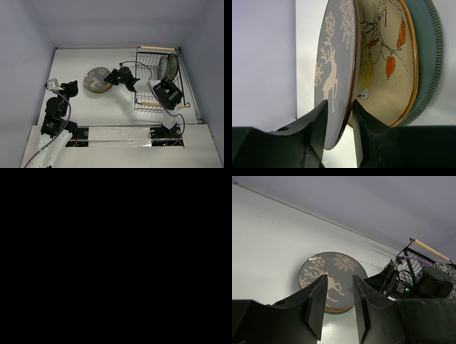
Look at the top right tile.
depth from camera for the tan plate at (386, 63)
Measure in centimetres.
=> about 17.1 centimetres
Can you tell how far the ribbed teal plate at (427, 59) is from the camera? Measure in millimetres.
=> about 132 millimetres
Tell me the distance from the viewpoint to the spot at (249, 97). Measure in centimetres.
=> about 53.5 centimetres
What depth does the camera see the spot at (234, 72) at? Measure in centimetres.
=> about 48.4 centimetres
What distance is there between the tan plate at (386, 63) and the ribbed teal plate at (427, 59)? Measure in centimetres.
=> about 4.8 centimetres
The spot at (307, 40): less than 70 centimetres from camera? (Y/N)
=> Y
